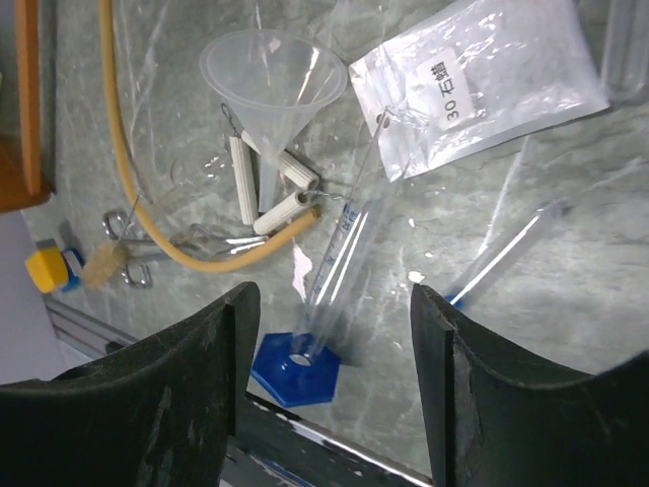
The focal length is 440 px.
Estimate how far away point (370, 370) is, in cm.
26.8
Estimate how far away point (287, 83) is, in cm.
23.4
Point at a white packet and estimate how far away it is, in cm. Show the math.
Position in the image: (488, 68)
Opposite edges: (363, 113), (583, 36)
Size in the image = √((583 − 363)² + (113 − 36)²) = 233 px
Physical size ≈ 9.6 cm
Distance = focal length × physical size ÷ size in the image = 440 × 9.6 ÷ 233 = 18.1 cm
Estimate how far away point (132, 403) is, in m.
0.065
